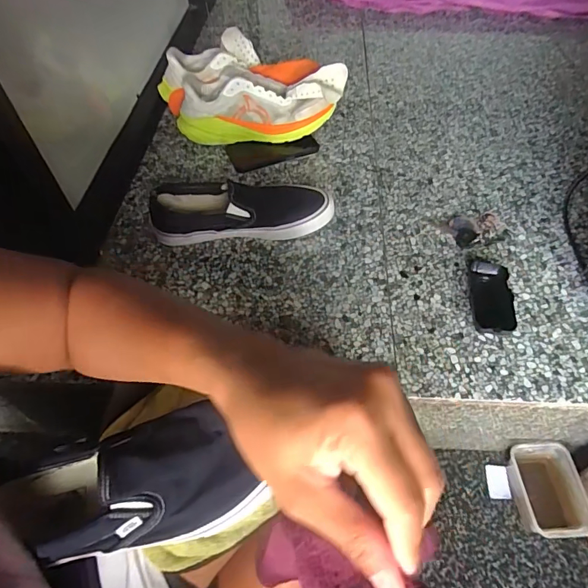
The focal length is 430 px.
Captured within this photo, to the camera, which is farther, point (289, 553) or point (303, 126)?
point (303, 126)

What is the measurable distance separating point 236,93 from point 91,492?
626mm

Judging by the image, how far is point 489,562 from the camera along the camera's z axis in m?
0.569

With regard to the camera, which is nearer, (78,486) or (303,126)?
(78,486)

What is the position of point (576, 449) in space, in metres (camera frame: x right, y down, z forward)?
(0.399, 0.216, 0.612)

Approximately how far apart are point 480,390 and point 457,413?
0.048 metres

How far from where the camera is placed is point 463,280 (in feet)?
1.977

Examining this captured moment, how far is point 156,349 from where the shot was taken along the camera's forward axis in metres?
0.313

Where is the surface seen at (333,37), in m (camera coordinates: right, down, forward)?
(0.102, -0.658, 1.031)

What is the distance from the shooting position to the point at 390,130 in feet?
2.647

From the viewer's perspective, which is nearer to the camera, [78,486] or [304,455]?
[304,455]

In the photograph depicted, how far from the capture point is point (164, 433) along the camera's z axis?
0.373m

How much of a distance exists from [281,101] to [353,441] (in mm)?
690

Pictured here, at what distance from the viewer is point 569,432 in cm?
56.8

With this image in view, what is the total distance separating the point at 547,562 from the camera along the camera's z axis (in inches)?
22.29

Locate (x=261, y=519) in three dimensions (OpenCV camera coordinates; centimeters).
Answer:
(-2.8, 19.8, 40.3)

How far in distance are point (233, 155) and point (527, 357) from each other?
23.55 inches

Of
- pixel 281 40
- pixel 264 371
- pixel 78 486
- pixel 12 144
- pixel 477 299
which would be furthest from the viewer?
pixel 281 40

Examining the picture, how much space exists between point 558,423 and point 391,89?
0.708 m

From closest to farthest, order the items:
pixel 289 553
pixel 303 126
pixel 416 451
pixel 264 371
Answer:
pixel 416 451 < pixel 264 371 < pixel 289 553 < pixel 303 126

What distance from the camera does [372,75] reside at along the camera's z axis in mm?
921

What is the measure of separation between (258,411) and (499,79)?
0.992m

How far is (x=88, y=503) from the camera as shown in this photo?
39.7 centimetres
